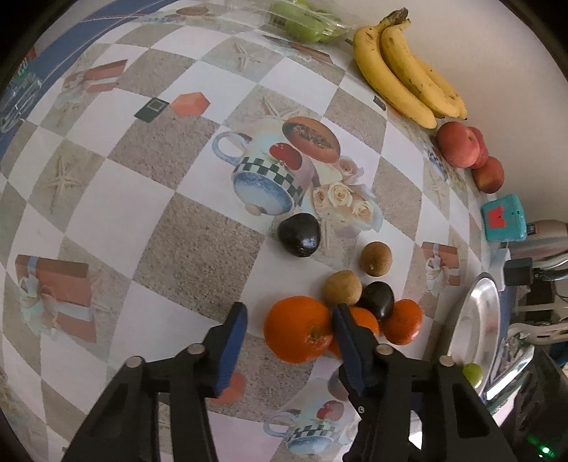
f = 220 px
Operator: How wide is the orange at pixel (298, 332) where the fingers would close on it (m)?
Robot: about 0.037 m
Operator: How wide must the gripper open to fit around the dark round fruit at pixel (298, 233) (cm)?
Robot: about 2.5 cm
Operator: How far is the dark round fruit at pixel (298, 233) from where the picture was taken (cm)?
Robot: about 12.5 cm
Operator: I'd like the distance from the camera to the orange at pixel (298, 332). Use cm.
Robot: about 10.5 cm
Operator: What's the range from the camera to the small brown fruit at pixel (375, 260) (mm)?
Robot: about 144 mm
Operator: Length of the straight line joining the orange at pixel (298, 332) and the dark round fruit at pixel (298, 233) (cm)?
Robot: about 5.5 cm
